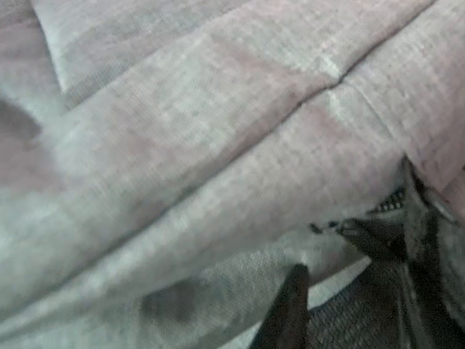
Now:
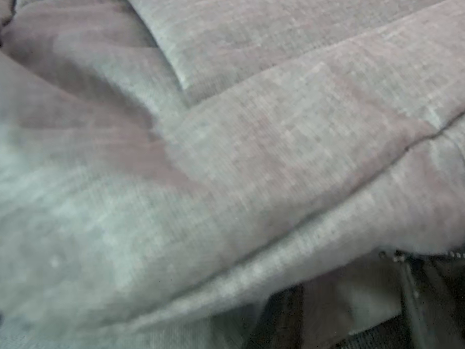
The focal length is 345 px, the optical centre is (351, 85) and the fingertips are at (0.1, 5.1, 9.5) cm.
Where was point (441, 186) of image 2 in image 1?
[345, 135]
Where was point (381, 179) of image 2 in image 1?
[268, 139]
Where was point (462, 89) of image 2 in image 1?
[359, 31]
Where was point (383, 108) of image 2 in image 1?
[273, 68]
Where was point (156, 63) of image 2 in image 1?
[46, 71]
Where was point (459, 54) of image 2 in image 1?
out of view
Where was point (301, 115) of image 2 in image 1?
[180, 93]
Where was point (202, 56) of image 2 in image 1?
[84, 56]
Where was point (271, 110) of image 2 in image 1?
[150, 95]
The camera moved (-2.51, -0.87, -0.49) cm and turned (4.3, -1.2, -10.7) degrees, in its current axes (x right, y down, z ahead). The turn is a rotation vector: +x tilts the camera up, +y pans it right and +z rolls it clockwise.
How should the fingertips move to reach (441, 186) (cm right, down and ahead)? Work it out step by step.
In image 1: (345, 135)
Lens distortion: small
Corrected for the turn = (345, 135) rotated by (-4.3, 1.2, 10.7) degrees = (340, 160)
Parallax in x = 340 − 441 = -101 px
Pixels from centre = 340 − 351 = -11 px
Depth = (focal length × move right − pixels from centre × move ahead) / parallax = (345 × (-2.51) − (-11) × (-0.49)) / (-101) = (-865.95 − 5.39) / (-101) = -871.34 / (-101) = 8.6 cm
Right of the camera = (x − centre x) × depth / focal length = (441 − 351) × 8.6 / 345 = 2.2 cm
Down from the camera = (y − centre y) × depth / focal length = (186 − 85) × 8.6 / 345 = 2.5 cm
From the fingertips = (right, down, depth) − fingertips = (2.2, 2.5, 8.6) − (0.1, 5.1, 9.5) = (2.1, -2.6, -0.9) cm
Between the fingers? no
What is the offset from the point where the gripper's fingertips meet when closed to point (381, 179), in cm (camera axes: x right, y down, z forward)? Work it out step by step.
In image 1: (268, 139)
Lens distortion: small
Corrected for the turn = (268, 139) rotated by (-4.3, 1.2, 10.7) degrees = (263, 149)
Parallax in x = 263 − 381 = -118 px
Pixels from centre = 263 − 351 = -88 px
Depth = (focal length × move right − pixels from centre × move ahead) / parallax = (345 × (-2.51) − (-88) × (-0.49)) / (-118) = (-865.95 − 43.12) / (-118) = -909.07 / (-118) = 7.7 cm
Right of the camera ≈ 0.7 cm
Down from the camera ≈ 1.9 cm
From the fingertips = (right, down, depth) − fingertips = (0.7, 1.9, 7.7) − (0.1, 5.1, 9.5) = (0.6, -3.2, -1.8) cm
Between the fingers? no
